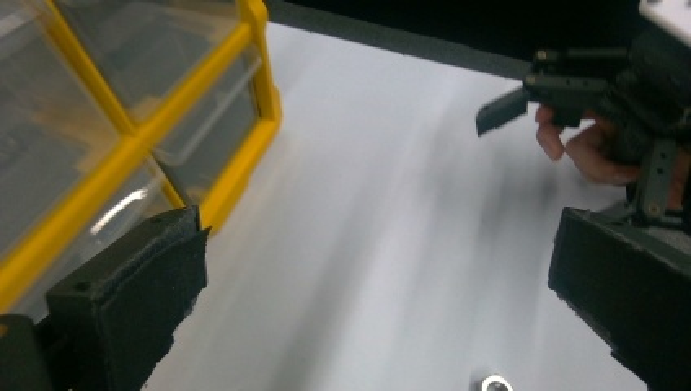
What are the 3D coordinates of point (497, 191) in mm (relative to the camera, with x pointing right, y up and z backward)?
(141, 4, -326)

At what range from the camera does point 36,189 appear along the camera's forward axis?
15.1 cm

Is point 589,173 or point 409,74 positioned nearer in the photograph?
point 589,173

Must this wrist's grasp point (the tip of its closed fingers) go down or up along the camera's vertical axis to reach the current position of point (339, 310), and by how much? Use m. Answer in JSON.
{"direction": "down", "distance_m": 0.077}

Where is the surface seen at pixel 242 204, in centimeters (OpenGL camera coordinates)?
(-9.0, -0.8, -30.8)

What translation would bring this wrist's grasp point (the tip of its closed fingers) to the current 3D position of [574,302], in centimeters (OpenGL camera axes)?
(4.4, -1.7, 3.2)

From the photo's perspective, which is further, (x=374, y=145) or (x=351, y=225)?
(x=374, y=145)

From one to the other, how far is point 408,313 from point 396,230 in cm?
7.0

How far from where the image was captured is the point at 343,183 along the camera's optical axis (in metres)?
0.325

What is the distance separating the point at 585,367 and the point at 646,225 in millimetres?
119

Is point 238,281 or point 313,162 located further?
point 313,162

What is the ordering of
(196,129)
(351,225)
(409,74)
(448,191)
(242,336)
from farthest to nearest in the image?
(409,74), (448,191), (351,225), (242,336), (196,129)

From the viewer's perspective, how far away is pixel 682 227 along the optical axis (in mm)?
184

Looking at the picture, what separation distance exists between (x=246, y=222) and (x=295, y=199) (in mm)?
46

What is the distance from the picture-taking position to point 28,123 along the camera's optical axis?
0.458ft

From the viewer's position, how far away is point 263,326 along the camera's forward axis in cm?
25.3

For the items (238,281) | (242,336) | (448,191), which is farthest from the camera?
(448,191)

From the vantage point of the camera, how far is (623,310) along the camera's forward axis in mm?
70

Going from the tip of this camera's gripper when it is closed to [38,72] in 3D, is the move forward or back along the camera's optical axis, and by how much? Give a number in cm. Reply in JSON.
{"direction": "forward", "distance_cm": 2.3}

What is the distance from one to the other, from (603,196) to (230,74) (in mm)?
341

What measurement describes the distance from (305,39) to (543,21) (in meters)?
1.121

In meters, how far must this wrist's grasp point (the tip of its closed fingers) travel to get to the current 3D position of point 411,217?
0.200

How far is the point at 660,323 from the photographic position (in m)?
0.063

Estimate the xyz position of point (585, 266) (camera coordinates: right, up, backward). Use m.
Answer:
(0.054, -0.016, -0.079)

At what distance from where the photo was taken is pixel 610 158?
262 millimetres

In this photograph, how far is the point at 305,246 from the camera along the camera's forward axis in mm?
288

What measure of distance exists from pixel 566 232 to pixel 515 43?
1.461m
